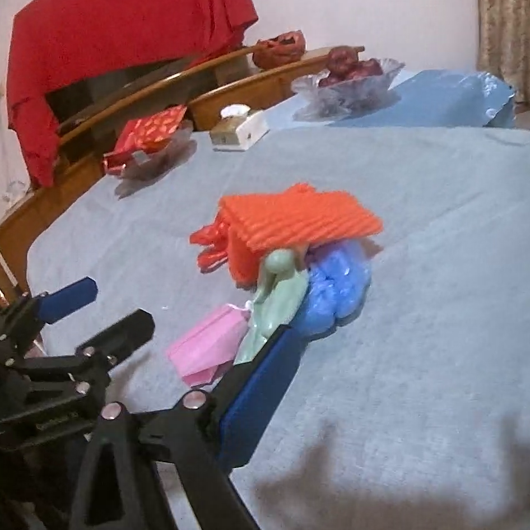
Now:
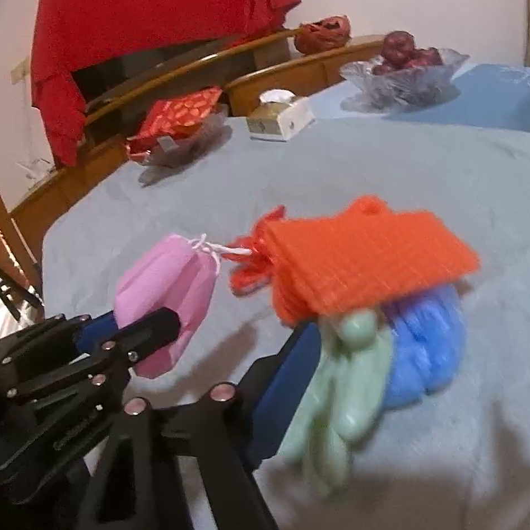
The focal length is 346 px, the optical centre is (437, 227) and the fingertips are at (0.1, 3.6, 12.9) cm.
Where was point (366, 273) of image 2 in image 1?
[288, 226]
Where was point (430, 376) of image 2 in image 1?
[335, 304]
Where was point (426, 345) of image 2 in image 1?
[333, 282]
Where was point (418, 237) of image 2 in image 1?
[332, 206]
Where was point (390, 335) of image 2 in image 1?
[306, 274]
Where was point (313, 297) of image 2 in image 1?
[246, 239]
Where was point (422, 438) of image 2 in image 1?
[333, 356]
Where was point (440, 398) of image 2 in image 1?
[349, 327]
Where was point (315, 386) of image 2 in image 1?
[254, 314]
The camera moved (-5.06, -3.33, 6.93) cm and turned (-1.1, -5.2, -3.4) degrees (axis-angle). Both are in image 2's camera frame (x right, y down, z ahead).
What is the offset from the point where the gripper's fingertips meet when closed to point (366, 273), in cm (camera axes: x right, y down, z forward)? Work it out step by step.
Match in image 1: (288, 226)
Lens distortion: small
With the camera's turn undone = (288, 226) rotated by (1.1, 5.2, 3.4) degrees = (324, 212)
Parallax in y = 212 - 273 = -61 px
Pixels from centre = 212 - 227 = -15 px
Depth = (focal length * move down - pixels from centre * move ahead) / parallax = (346 * (-3.33) - (-15) * 6.93) / (-61) = (-1152.18 - (-103.95)) / (-61) = -1048.23 / (-61) = 17.2 cm
Right of the camera = (x - centre x) * depth / focal length = (366 - 437) * 17.2 / 346 = -3.5 cm
Down from the camera = (y - centre y) * depth / focal length = (273 - 227) * 17.2 / 346 = 2.3 cm
Offset = (right, down, depth) - fingertips = (-3.5, 2.3, 17.2) - (0.1, 3.6, 12.9) = (-3.6, -1.3, 4.3) cm
Would the fingertips close on that exact spot? no
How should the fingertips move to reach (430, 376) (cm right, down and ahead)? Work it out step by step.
Match in image 1: (335, 304)
Lens distortion: small
With the camera's turn undone = (335, 304) rotated by (1.1, 5.2, 3.4) degrees = (365, 290)
Parallax in y = 290 - 376 = -86 px
Pixels from centre = 290 - 227 = 63 px
Depth = (focal length * move down - pixels from centre * move ahead) / parallax = (346 * (-3.33) - 63 * 6.93) / (-86) = (-1152.18 - 436.59) / (-86) = -1588.77 / (-86) = 18.5 cm
Right of the camera ~ -0.4 cm
Down from the camera ~ 8.5 cm
Offset = (right, down, depth) - fingertips = (-0.4, 8.5, 18.5) - (0.1, 3.6, 12.9) = (-0.5, 4.9, 5.6) cm
Would the fingertips close on that exact spot? no
